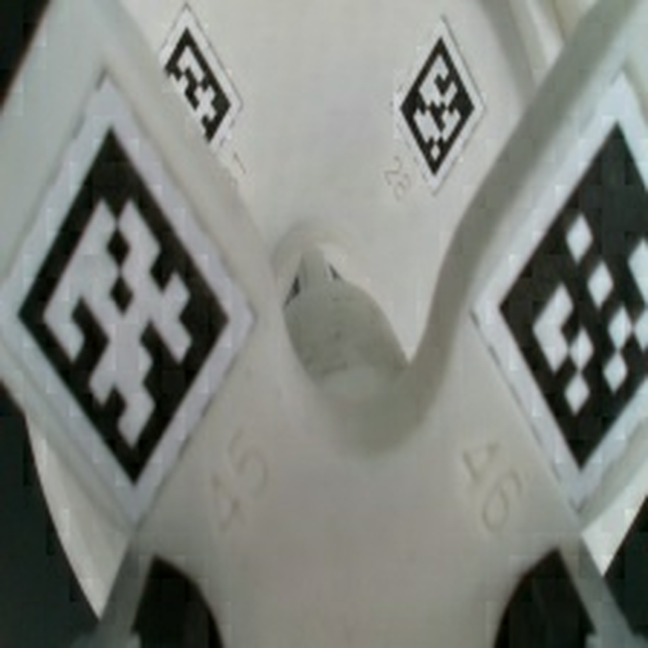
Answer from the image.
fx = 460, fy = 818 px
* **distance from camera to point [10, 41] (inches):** 6.0
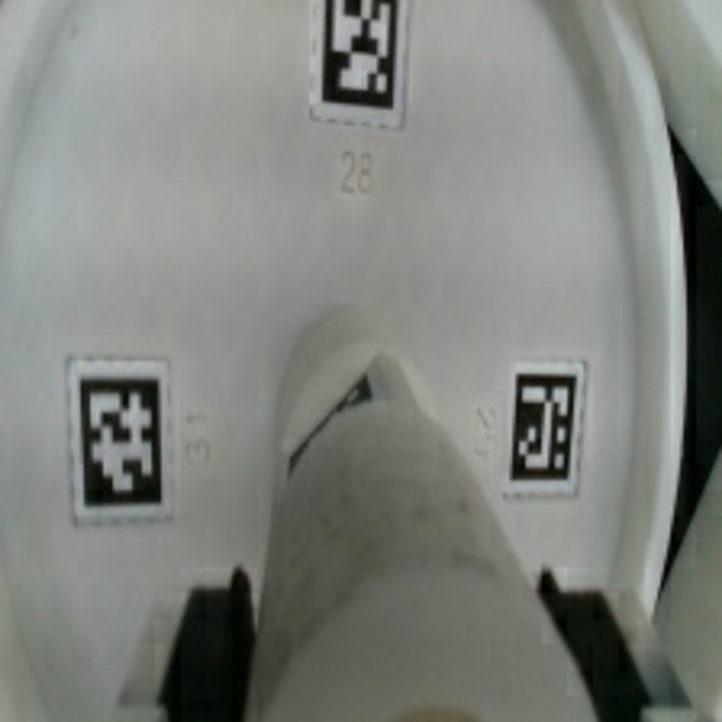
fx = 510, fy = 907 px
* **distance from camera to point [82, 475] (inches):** 5.5
